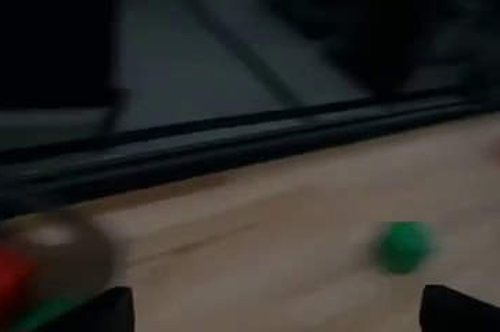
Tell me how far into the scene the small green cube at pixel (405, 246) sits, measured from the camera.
~33.9 centimetres
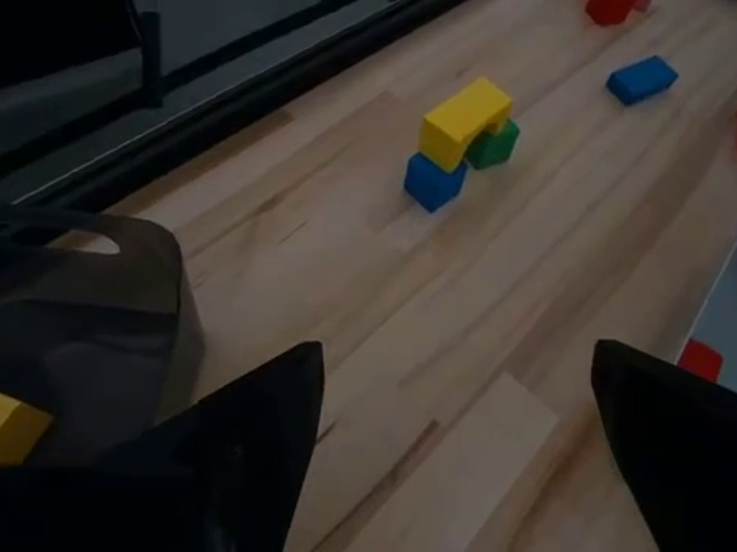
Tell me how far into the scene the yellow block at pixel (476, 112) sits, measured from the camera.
~31.7 centimetres
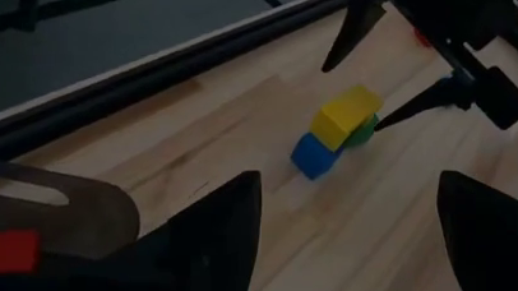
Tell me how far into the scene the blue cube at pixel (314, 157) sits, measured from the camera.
~34.6 centimetres
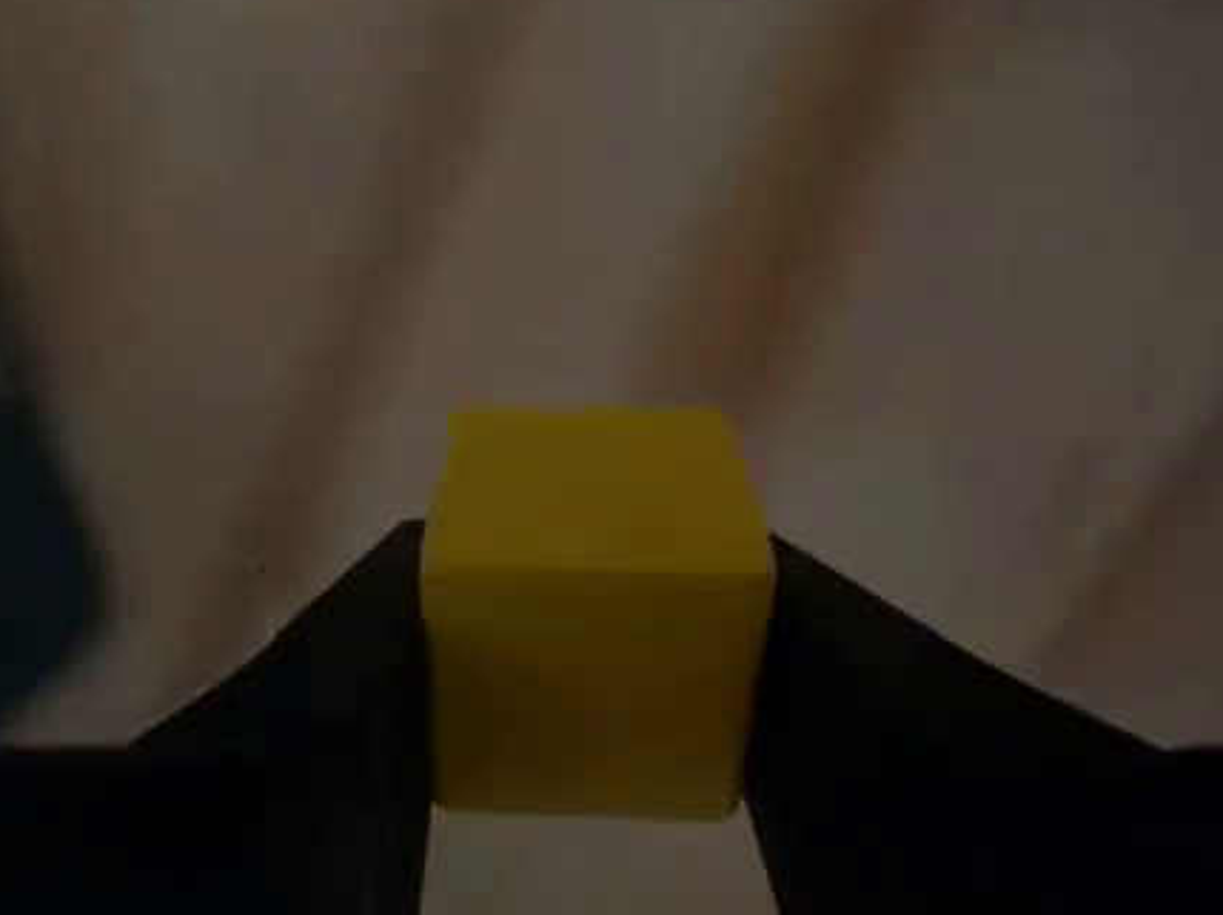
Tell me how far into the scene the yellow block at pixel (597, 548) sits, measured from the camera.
~7.9 centimetres
